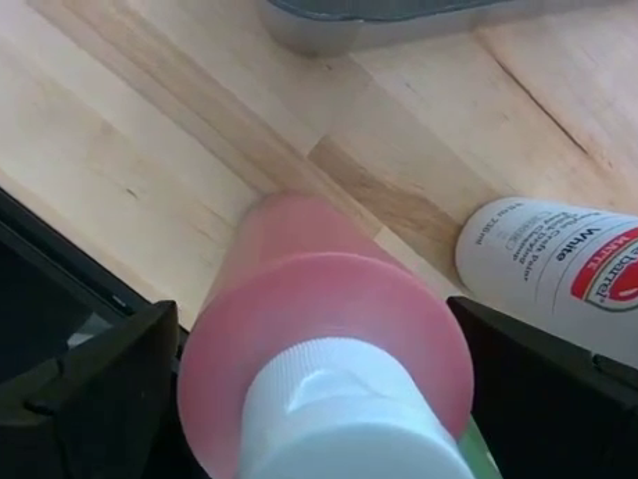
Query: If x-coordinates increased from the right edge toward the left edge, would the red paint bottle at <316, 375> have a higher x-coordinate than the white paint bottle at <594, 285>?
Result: yes
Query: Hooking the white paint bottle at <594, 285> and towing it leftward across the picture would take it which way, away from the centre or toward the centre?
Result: toward the centre
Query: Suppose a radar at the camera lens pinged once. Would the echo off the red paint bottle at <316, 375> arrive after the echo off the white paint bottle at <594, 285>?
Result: no
